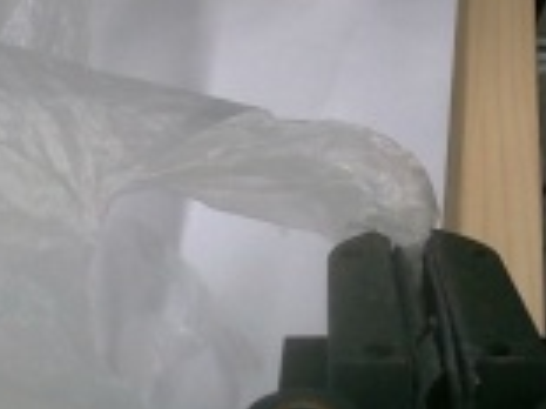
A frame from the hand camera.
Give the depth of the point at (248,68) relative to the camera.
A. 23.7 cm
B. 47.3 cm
A.
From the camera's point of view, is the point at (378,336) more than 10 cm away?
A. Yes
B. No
B.
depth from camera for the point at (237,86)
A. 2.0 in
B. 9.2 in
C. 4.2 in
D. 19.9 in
B.
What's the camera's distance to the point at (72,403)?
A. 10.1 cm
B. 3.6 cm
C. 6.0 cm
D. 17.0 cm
D.
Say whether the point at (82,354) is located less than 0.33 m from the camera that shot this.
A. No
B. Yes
B.
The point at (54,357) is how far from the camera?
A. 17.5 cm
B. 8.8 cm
A.
